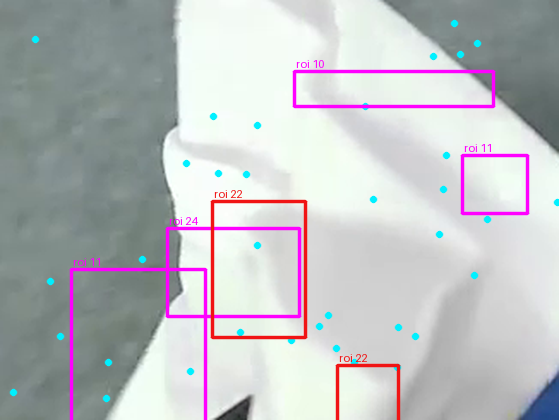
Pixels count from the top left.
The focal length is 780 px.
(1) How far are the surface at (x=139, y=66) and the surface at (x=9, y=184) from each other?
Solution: Somewhere around 7.0 centimetres.
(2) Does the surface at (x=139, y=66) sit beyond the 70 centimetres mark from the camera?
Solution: no
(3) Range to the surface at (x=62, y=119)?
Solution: That's 33.0 centimetres.
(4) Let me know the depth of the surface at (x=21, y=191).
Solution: About 32.6 centimetres from the camera.
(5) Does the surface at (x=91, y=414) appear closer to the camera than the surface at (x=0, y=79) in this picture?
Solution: yes
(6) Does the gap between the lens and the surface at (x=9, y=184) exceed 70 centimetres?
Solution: no
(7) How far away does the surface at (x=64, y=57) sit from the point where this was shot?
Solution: Depth: 33.9 centimetres.
